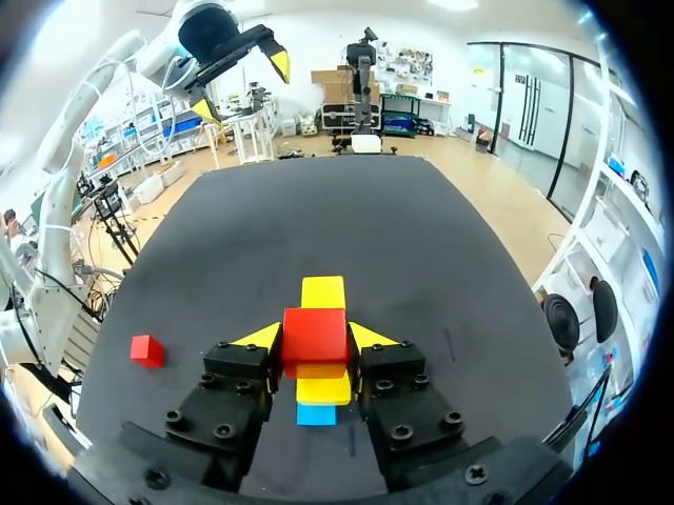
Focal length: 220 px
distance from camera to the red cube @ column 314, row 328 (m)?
Looks like 0.10m.
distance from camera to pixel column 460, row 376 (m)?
Its depth is about 0.16m.
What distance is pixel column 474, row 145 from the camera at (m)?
Looks like 3.12m.
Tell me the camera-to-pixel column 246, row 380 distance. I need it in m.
Roughly 0.06m.
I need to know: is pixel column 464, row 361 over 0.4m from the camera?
no
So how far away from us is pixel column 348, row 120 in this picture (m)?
About 3.04m.
